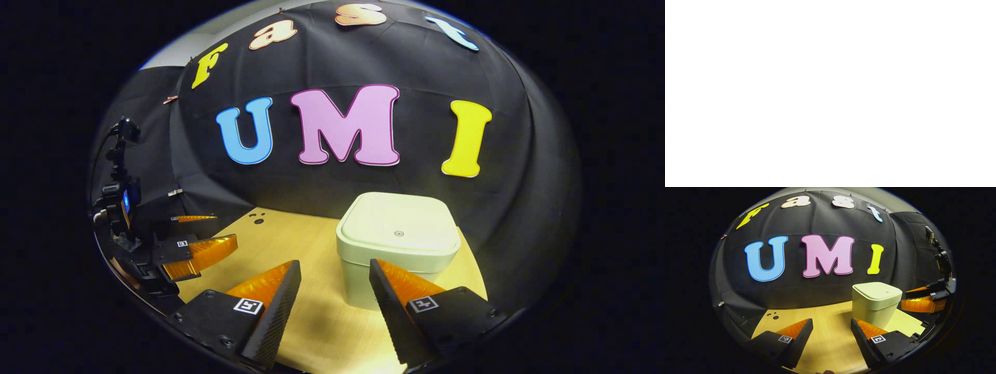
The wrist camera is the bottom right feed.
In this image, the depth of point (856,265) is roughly 22 inches.
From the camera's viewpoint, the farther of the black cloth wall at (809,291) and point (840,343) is the black cloth wall at (809,291).
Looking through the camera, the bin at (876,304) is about 10 inches away.
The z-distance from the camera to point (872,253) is 23 inches.
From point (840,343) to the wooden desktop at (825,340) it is 3 inches.
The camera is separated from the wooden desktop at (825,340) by 13 inches.
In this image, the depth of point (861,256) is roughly 22 inches.
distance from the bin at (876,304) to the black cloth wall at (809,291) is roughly 17 inches
